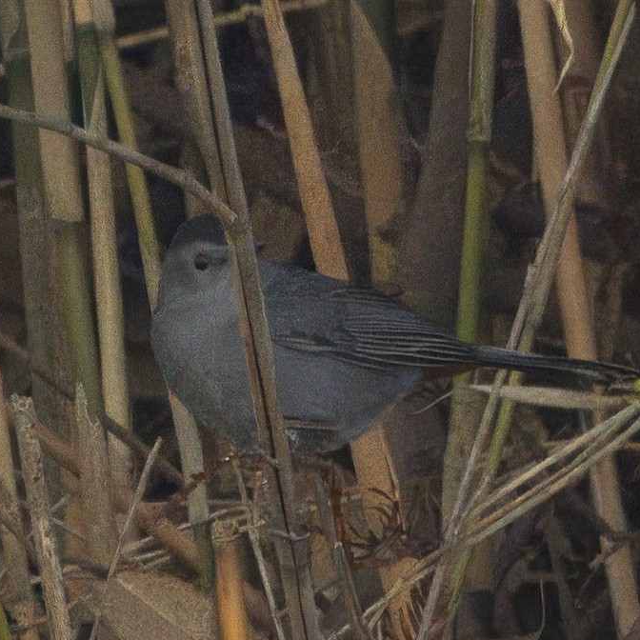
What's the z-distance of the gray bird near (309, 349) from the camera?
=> approximately 34.5 inches
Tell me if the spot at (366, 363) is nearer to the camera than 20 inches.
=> no
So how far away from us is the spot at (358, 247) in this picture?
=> approximately 35.6 inches
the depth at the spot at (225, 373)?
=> approximately 32.1 inches
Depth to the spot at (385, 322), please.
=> approximately 34.2 inches
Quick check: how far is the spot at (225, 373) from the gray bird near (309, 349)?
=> approximately 2.8 inches
